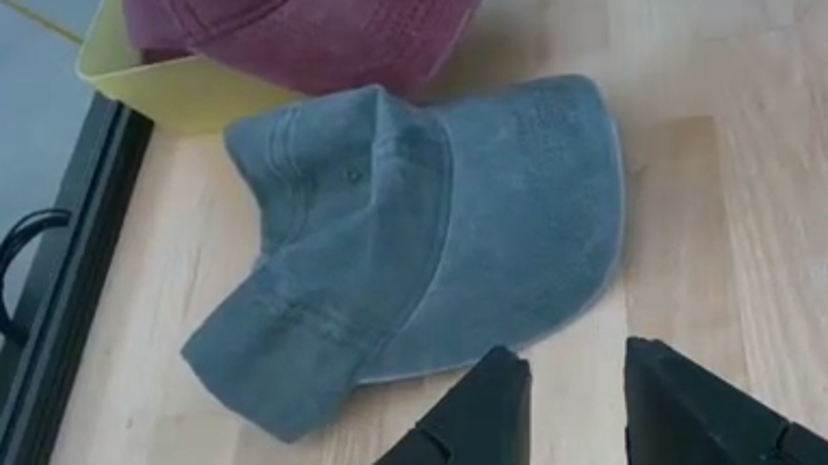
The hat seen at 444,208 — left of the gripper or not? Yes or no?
Yes
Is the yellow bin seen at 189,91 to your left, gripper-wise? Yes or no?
Yes
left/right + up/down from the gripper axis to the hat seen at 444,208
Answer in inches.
Left by 1.4 inches, down by 1.4 inches
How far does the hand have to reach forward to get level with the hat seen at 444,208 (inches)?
7.3 inches
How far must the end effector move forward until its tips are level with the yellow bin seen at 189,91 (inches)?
11.9 inches
